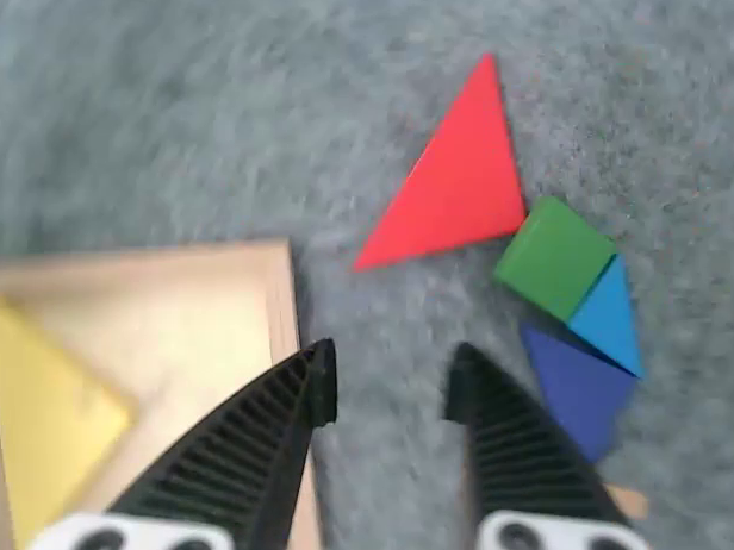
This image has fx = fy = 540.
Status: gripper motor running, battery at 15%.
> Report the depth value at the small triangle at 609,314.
Somewhere near 0.203 m.
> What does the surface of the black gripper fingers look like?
The black fingers have a row of parallel ridges along them.
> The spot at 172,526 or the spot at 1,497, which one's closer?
The spot at 172,526 is nearer the lens.
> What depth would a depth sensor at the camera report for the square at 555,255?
It's roughly 0.202 m from the lens.
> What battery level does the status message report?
15%
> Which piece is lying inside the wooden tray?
The yellow piece
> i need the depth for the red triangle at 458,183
0.205 m or so.
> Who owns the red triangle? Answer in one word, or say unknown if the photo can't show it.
Unknown
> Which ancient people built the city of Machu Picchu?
The Inca
